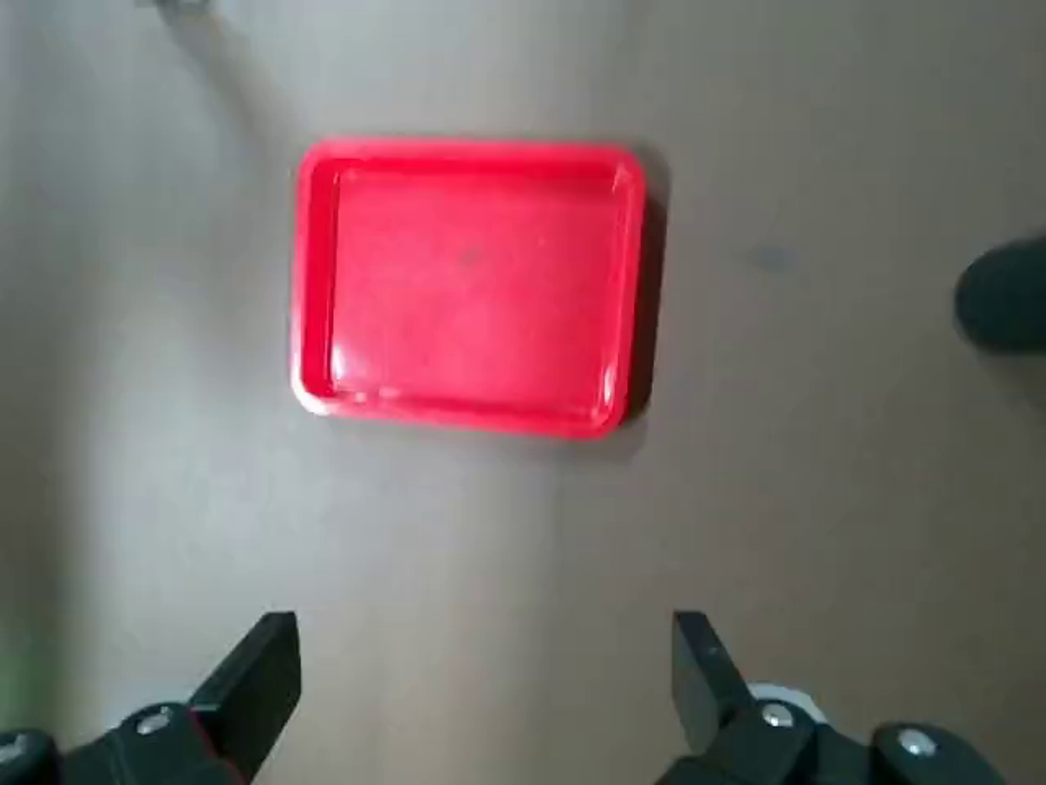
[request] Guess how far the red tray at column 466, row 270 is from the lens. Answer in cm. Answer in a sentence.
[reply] Relative to the camera, the red tray at column 466, row 270 sits at a depth of 62.2 cm.
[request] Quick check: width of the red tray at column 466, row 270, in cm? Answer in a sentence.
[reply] The physical width of the red tray at column 466, row 270 comes out to 32.8 cm.
